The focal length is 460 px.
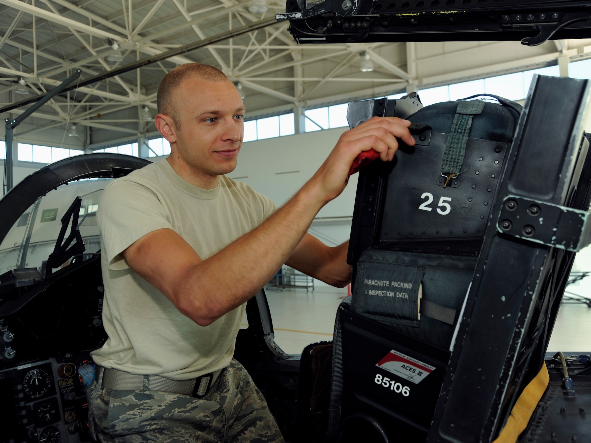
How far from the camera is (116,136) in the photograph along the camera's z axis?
2102 centimetres

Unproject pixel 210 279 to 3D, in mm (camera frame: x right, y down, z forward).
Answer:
(-217, 149, 1167)

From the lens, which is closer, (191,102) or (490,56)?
(191,102)

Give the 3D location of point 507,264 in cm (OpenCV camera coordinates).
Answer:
(40, 8, 86)

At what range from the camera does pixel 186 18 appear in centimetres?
1037

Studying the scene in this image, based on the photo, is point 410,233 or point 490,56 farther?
point 490,56

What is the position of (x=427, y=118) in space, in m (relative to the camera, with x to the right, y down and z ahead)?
(0.36, -0.28, 1.26)

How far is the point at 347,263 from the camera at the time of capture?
1.49 m

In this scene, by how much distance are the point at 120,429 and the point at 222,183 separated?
0.98 m

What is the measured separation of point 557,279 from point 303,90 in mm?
14596

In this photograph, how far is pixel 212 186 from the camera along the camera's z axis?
1.79 metres

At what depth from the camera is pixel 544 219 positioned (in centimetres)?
81

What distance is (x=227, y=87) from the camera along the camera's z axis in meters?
1.68

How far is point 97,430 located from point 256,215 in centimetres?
102

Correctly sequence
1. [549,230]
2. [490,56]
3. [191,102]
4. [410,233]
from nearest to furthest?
[549,230] → [410,233] → [191,102] → [490,56]

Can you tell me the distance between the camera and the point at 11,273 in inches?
91.8

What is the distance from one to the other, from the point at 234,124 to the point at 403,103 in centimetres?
62

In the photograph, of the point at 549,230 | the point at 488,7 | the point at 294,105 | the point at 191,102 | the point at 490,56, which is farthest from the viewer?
the point at 294,105

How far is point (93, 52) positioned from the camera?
1233 centimetres

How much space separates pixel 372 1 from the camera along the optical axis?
1170 mm

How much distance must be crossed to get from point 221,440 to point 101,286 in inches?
50.7

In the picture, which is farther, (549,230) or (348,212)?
(348,212)

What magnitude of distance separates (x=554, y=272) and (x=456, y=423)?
18.6 inches
